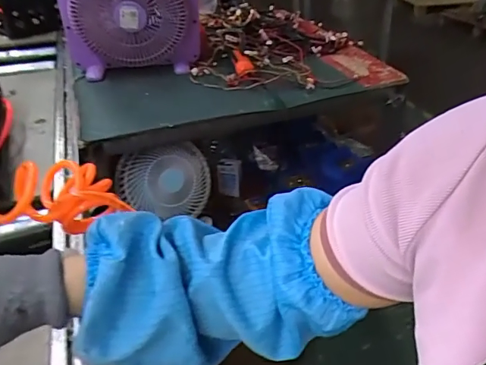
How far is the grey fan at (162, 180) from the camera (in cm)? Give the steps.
Endpoints: (113, 180), (211, 180)
Real span ≈ 21.6 cm
Apparent span = 211 - 113 = 98 px
Focal length ≈ 430 px
Distance from the camera = focal length × real span / apparent span = 430 × 21.6 / 98 = 94.8 cm
